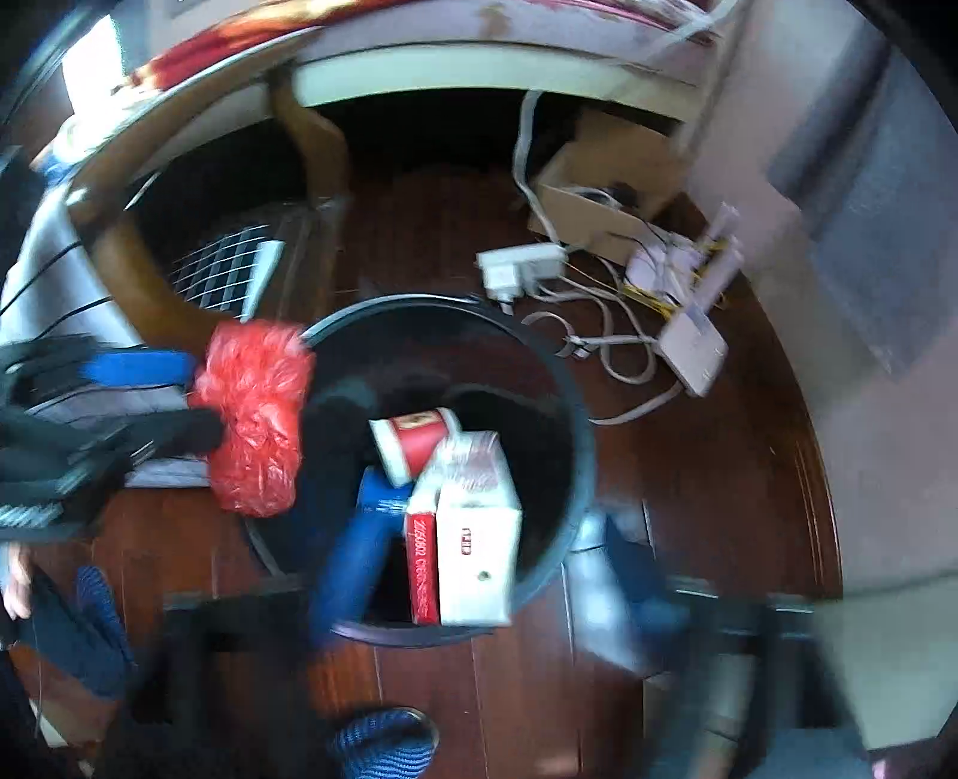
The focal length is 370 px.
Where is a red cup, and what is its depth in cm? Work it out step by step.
Location: (407, 442)
Opposite edges: (380, 455), (459, 429)
Apparent size = √((459 − 380)² + (455 − 429)²) = 83 px
Physical size ≈ 8.4 cm
Distance from the camera = focal length × physical size / apparent size = 370 × 8.4 / 83 = 37.4 cm
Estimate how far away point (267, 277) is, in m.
0.48
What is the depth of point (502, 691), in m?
0.36
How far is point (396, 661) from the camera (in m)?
0.37
